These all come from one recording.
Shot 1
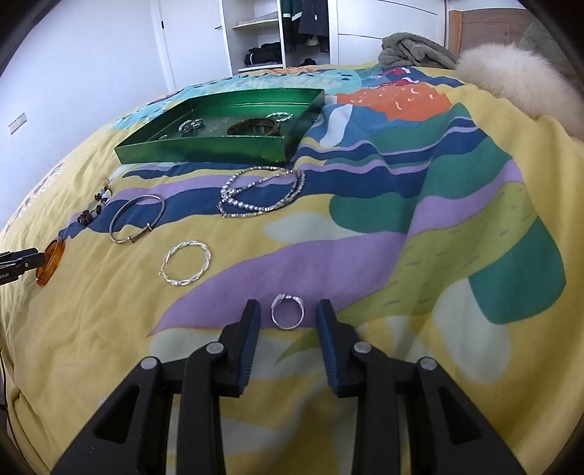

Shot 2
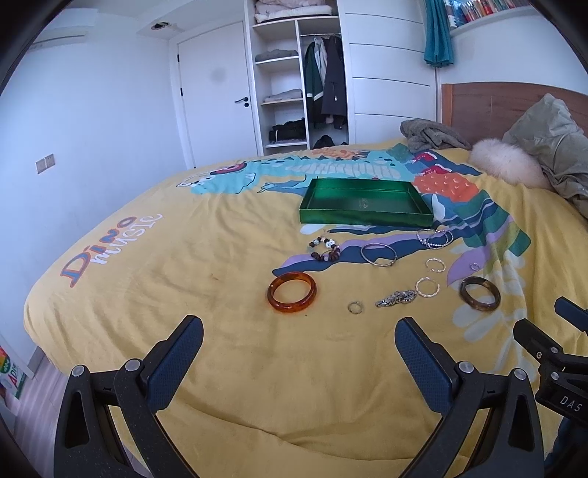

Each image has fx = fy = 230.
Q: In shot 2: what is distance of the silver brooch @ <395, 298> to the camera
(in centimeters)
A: 30.7 cm.
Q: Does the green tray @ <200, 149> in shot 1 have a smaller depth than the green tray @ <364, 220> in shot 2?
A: Yes.
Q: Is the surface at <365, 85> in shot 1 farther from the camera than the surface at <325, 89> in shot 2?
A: No.
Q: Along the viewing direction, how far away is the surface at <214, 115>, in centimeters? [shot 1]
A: 35.5 cm.
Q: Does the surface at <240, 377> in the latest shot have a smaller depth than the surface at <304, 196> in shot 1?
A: No.
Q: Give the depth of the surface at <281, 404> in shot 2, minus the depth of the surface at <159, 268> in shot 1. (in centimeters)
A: 5.9 cm.
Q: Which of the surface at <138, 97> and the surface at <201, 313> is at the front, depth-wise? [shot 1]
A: The surface at <201, 313>.
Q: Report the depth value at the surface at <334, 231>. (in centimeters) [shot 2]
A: 46.0 cm.
